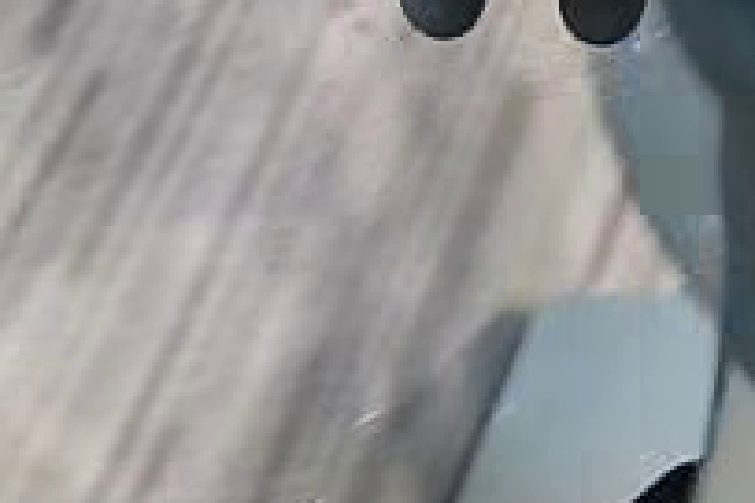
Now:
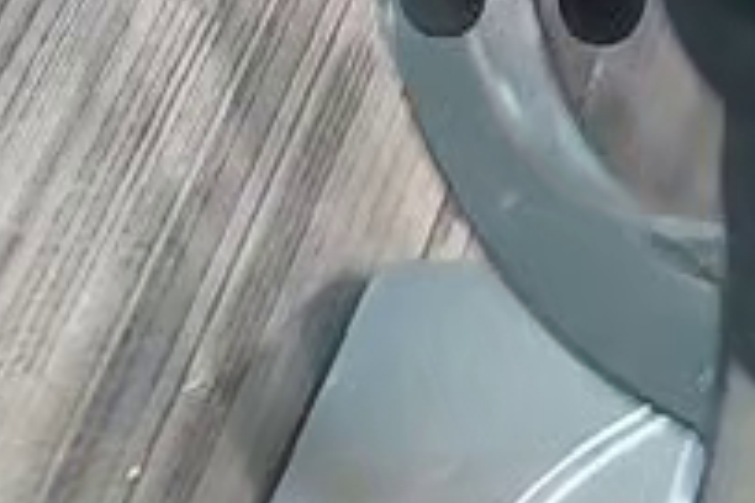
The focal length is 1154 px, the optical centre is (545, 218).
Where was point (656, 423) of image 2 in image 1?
out of view
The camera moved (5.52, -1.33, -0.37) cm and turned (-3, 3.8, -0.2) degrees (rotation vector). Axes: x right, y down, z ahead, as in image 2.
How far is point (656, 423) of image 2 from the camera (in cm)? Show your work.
In image 1: out of view, so can't triangulate
Estimated depth: about 54.0 cm
